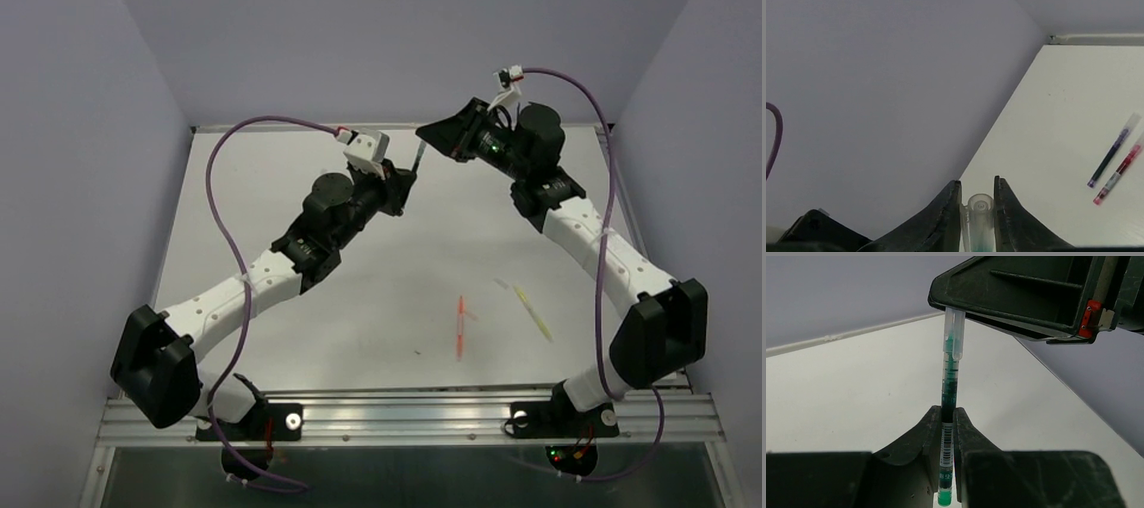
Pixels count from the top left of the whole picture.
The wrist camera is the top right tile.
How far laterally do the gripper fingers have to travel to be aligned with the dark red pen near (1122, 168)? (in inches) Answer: right 8.3 inches
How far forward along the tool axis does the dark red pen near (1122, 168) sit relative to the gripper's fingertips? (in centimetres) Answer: 20.8 centimetres
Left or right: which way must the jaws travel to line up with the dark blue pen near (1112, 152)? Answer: right
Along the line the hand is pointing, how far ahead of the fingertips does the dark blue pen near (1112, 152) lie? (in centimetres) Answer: 24.3 centimetres
